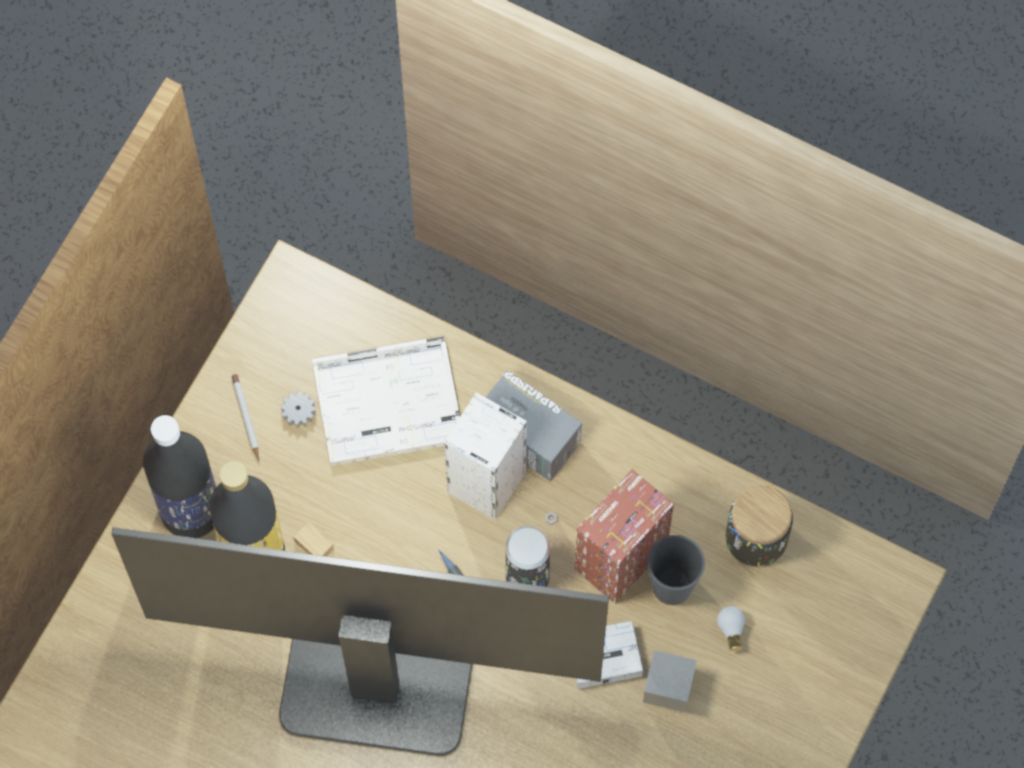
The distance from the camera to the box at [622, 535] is 3.7 meters.
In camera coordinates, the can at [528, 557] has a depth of 3.7 meters.
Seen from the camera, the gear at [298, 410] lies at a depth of 3.9 meters.
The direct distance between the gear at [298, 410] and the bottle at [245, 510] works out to 0.3 meters.
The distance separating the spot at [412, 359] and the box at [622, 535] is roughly 0.4 meters.
